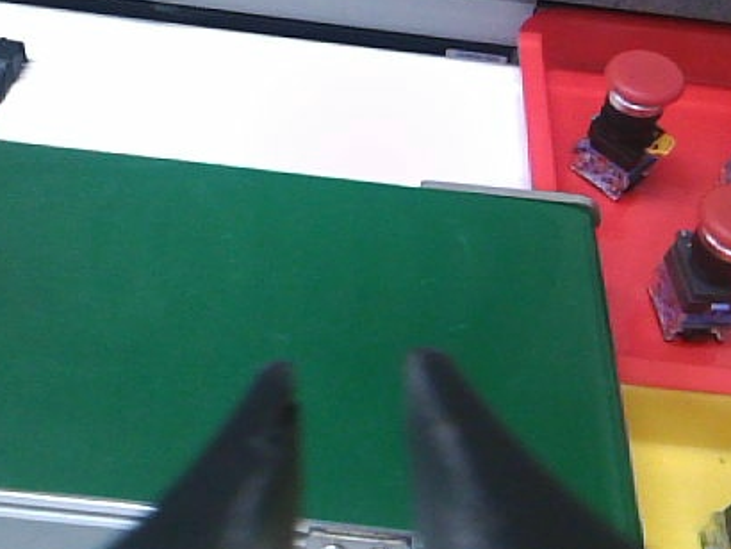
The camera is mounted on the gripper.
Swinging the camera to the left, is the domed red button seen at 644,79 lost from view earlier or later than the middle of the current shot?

earlier

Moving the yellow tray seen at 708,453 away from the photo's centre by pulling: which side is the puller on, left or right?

right

